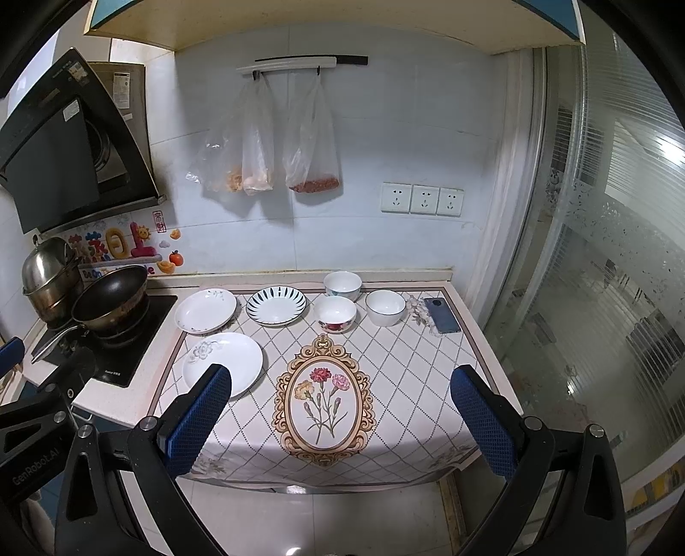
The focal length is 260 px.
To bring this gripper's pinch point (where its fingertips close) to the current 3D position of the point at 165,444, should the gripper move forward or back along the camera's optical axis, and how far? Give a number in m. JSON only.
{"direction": "back", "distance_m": 0.069}

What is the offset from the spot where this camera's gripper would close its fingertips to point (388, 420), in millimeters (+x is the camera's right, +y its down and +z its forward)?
(95, 229, 364)

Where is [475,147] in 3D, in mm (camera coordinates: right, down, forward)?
(398, -429, 635)

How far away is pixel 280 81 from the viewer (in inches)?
19.90

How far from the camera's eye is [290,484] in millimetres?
563

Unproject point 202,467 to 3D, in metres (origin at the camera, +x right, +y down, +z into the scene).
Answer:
(-0.364, 0.460, 0.509)

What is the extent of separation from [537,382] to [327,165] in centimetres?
83.9

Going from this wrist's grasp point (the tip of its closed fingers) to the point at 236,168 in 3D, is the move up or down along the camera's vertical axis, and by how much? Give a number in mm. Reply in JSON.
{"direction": "up", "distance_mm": 351}

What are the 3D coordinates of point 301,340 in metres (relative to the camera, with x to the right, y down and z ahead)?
(-0.105, 0.128, 0.675)

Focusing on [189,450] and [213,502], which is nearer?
[189,450]

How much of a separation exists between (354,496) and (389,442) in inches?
30.50

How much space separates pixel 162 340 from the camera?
2.095 feet

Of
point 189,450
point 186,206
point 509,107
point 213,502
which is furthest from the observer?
point 213,502

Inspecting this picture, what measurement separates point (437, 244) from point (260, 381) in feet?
2.225

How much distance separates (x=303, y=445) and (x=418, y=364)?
33.4 centimetres

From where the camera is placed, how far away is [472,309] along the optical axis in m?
0.828

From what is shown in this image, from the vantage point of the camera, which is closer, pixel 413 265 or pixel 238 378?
pixel 238 378

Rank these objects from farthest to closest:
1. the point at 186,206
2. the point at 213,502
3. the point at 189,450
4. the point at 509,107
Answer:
the point at 213,502
the point at 186,206
the point at 509,107
the point at 189,450

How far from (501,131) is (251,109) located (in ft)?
2.204

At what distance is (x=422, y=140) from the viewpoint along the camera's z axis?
2.062ft

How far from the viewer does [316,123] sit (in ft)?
1.865

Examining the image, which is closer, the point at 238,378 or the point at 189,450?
the point at 189,450

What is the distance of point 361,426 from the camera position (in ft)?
1.583

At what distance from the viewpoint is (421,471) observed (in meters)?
0.544

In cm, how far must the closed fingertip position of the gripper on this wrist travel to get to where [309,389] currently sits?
46.6

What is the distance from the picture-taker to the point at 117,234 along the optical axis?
2.314 ft

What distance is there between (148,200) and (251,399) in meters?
0.612
